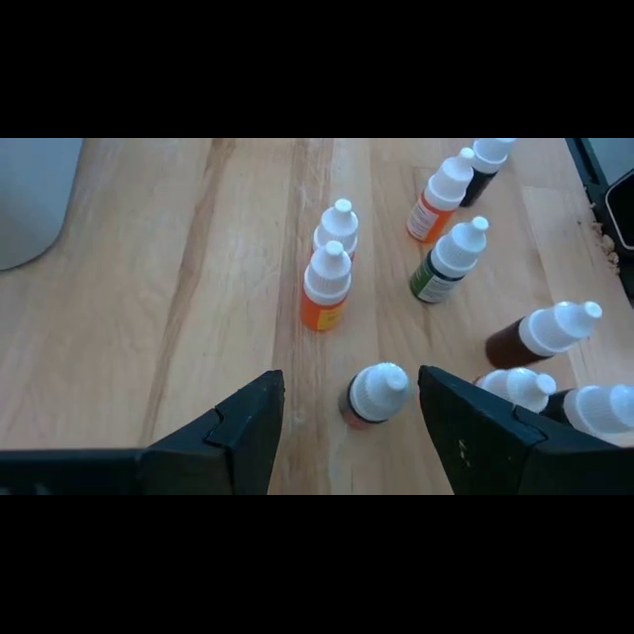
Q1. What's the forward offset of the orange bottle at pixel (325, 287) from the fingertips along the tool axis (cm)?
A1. 1.7 cm

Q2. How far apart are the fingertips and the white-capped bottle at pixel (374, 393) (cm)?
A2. 1.4 cm

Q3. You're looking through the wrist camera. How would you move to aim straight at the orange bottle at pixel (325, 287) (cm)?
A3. 0.8 cm to the left; 2.7 cm up

